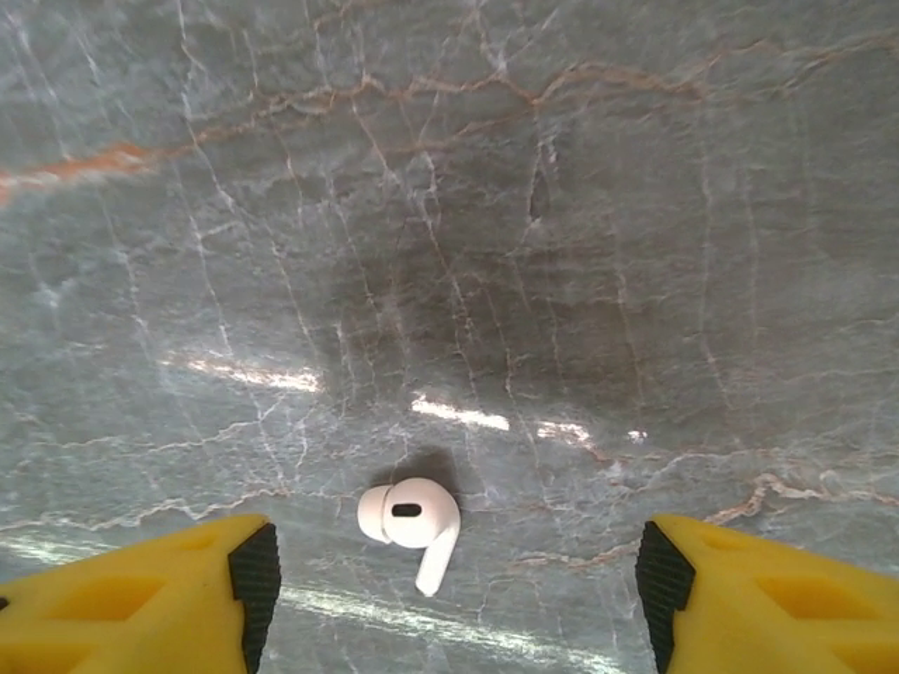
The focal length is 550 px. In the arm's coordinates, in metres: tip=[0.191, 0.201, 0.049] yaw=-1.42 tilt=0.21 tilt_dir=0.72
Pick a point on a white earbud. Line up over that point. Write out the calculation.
White earbud: at (413, 513)
Where the gripper would land: (474, 442)
Error right in the image: about -0.013 m
Error up in the image: about -0.010 m
Image right, in the arm's axes = (cos(yaw), sin(yaw)) = (cos(-1.42), sin(-1.42)) = (0.150, -0.989)
Image up, in the arm's axes = (-sin(yaw), cos(yaw)) = (0.989, 0.150)
Move = error right * image right + error up * image up = -0.013 * (0.150, -0.989) + (-0.010) * (0.989, 0.150) = (-0.012, 0.011) m
Target = tip + move = (0.191, 0.201) + (-0.012, 0.011) = (0.179, 0.212) m
Distance to move = sqrt((-0.012)^2 + 0.011^2) = 0.016 m
Lined up before the move (within 0.02 m)? 0.016 < 0.02, so yes
